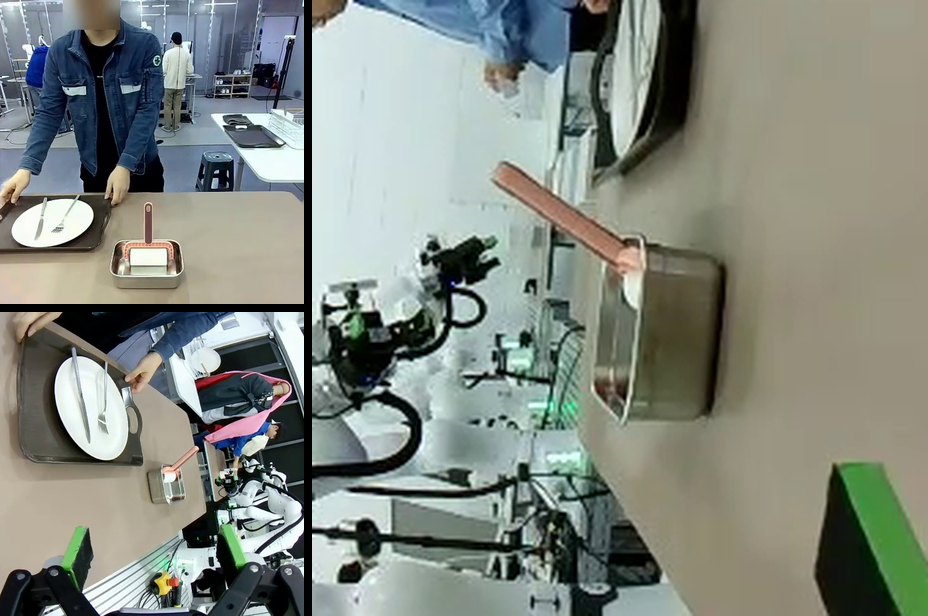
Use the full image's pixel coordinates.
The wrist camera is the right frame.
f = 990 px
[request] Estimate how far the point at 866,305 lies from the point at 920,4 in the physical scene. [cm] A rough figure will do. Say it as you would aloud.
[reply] thirteen centimetres
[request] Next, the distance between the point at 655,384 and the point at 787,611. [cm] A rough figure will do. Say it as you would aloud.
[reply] twenty centimetres
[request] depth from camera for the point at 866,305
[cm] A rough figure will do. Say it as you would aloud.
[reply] forty-one centimetres
